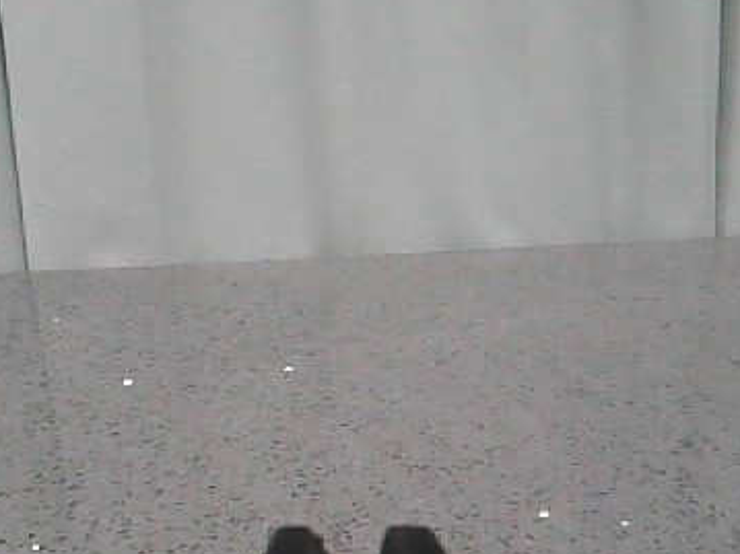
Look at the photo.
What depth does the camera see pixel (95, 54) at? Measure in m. Roughly 0.580m from the viewpoint.
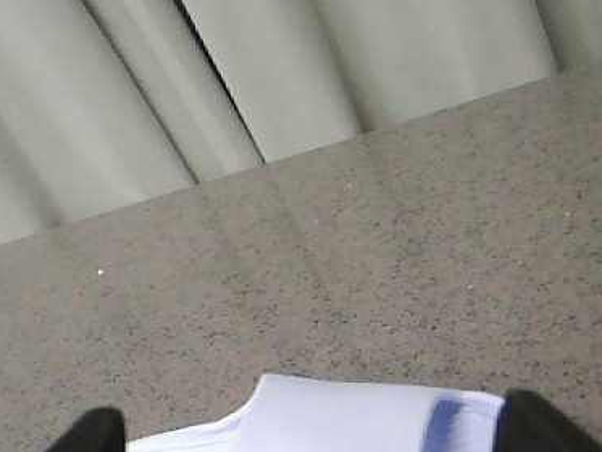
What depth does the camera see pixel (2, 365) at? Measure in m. Roughly 0.601m from the viewpoint.
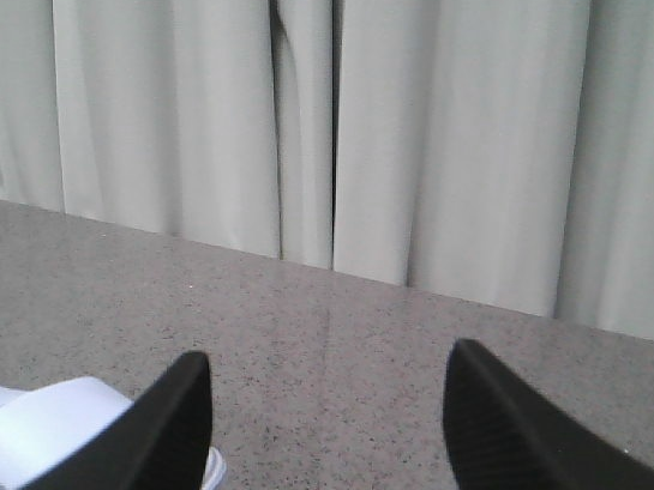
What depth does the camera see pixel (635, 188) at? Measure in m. Roughly 0.584m from the viewpoint.
